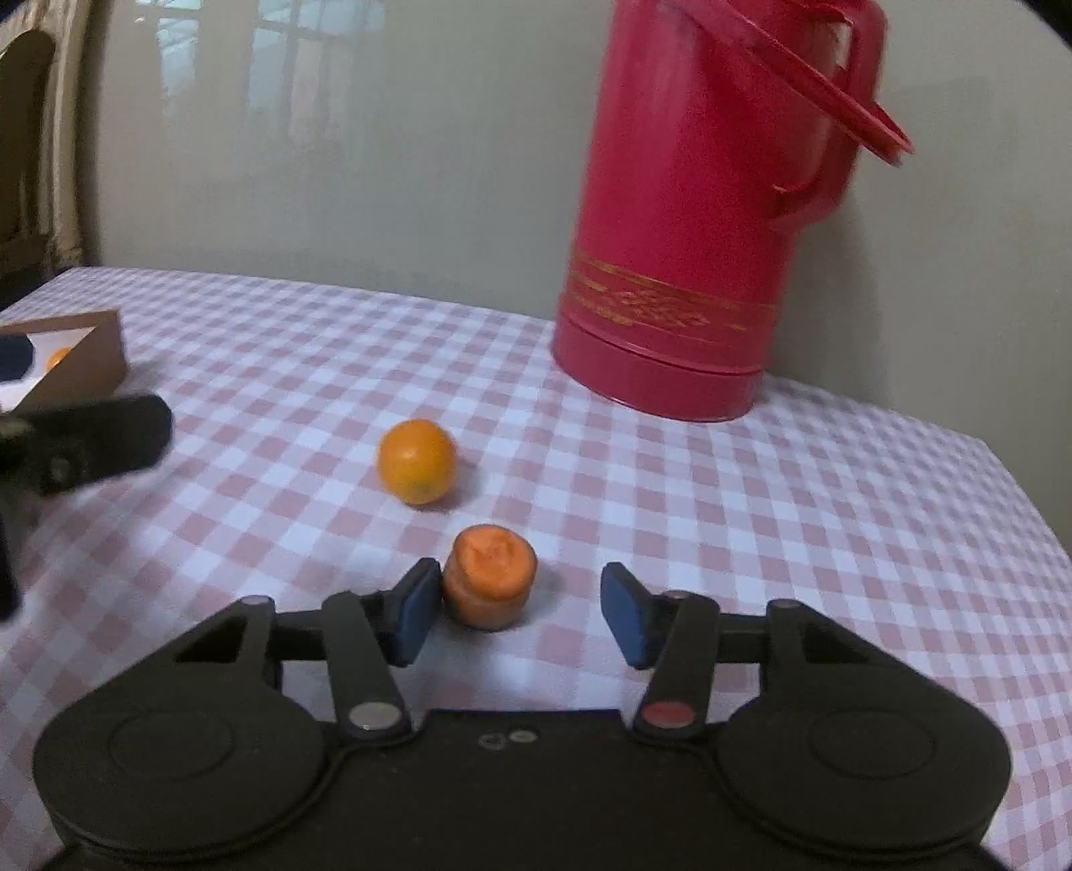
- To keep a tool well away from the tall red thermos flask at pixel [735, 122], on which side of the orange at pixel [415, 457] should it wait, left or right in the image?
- Left
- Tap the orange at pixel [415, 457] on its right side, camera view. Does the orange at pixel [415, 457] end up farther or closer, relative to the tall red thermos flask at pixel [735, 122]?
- Farther
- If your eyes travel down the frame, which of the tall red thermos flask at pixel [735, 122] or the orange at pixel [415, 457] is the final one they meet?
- The orange
